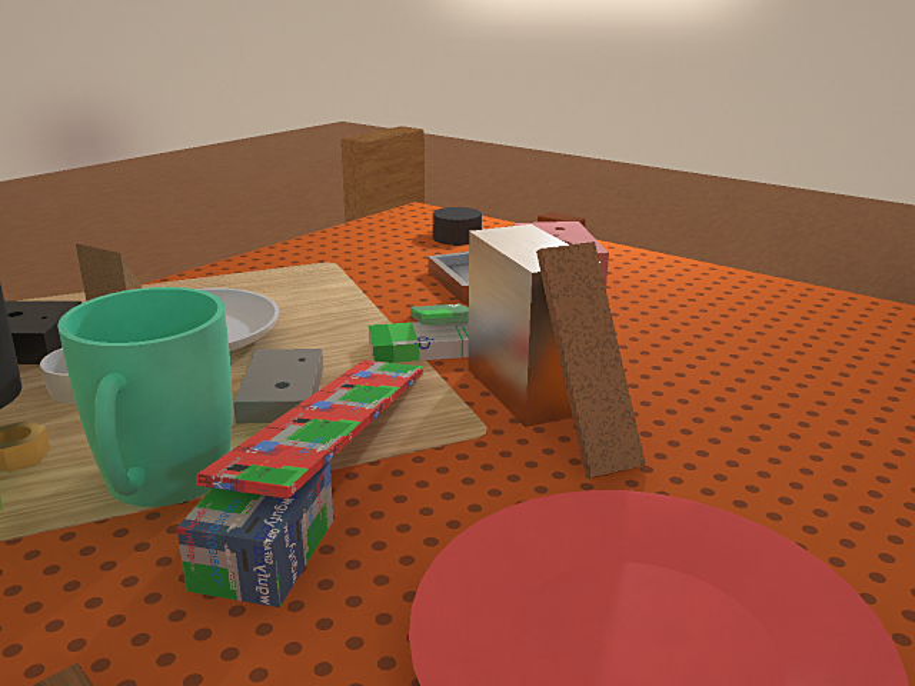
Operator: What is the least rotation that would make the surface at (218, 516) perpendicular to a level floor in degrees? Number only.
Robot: 90
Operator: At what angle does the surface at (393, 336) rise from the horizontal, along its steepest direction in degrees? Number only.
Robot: 0
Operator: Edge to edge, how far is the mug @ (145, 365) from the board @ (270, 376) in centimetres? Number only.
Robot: 3
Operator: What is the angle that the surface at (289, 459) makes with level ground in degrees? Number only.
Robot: 11
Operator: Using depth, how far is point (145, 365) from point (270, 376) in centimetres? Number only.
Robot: 17
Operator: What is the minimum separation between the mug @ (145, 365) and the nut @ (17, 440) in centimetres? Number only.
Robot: 5
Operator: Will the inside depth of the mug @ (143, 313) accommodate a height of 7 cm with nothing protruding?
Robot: yes
